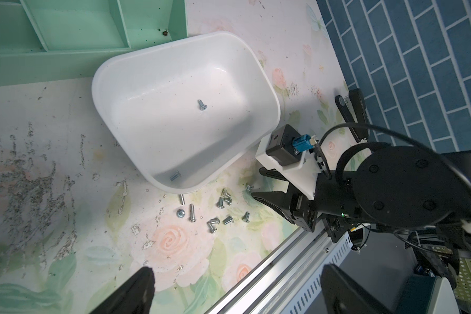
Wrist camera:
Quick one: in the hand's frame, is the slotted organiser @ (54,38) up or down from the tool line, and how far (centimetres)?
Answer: up by 11.9
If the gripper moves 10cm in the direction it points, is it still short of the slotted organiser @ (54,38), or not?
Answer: Yes.
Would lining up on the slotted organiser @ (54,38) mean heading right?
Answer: No.
